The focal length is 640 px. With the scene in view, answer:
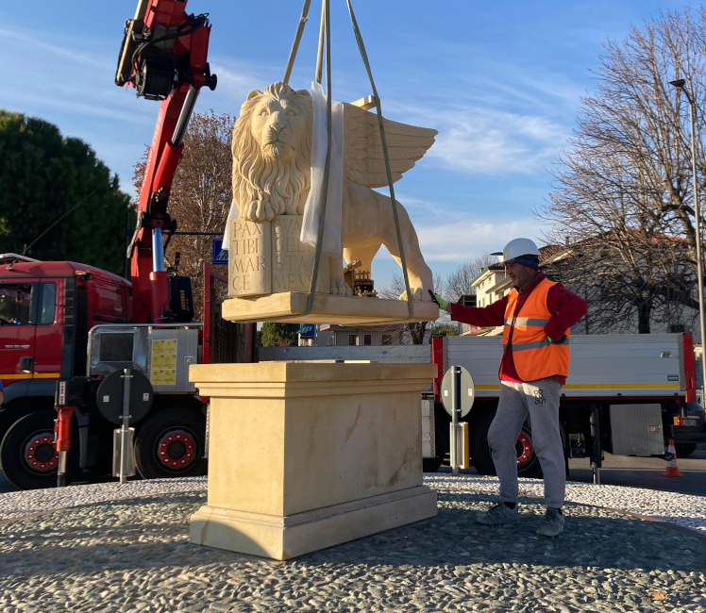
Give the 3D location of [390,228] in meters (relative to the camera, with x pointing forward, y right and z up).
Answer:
(4.65, 0.27, 0.56)

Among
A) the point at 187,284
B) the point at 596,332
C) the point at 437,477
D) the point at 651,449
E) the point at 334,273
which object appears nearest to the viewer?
the point at 334,273

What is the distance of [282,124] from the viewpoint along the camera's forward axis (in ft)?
12.8

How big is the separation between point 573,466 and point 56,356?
8473 mm

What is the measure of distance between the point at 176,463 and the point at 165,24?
6581mm

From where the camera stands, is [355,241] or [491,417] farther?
[491,417]

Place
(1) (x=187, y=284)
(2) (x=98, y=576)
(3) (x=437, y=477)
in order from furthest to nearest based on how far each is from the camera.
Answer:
1. (1) (x=187, y=284)
2. (3) (x=437, y=477)
3. (2) (x=98, y=576)

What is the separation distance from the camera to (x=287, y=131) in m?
3.91

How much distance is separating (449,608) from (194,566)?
1.37 metres

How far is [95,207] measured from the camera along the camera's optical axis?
23156mm

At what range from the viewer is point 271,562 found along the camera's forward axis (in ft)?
11.1

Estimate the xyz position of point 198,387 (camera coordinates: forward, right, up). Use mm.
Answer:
(4086, -980, -512)

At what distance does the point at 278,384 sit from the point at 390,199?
5.85ft

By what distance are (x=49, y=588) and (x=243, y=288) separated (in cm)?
185

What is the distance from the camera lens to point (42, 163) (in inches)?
862

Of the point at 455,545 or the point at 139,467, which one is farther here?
the point at 139,467

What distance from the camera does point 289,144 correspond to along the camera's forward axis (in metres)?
3.94

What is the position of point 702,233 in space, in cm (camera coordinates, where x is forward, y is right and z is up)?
(1808, 982, 205)

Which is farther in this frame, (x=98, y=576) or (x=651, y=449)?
(x=651, y=449)

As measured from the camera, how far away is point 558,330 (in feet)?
13.0

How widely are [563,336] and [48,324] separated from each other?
687 centimetres

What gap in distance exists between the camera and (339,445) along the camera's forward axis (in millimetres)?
3871

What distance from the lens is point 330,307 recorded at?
3893 mm
